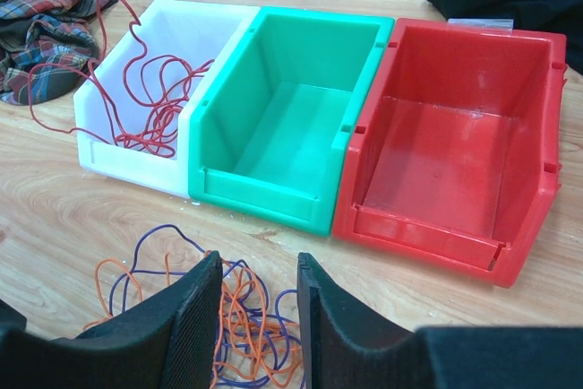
tool tip to the white bin near (x=191, y=30) along axis: 30.9 cm.
the green bin near (x=275, y=116) lateral offset from jaws: Right: 0.4 cm.
side shift to align with the white bin near (x=191, y=30): Left: 8.1 cm.
the green bin near (x=275, y=116) camera distance: 37.9 cm.
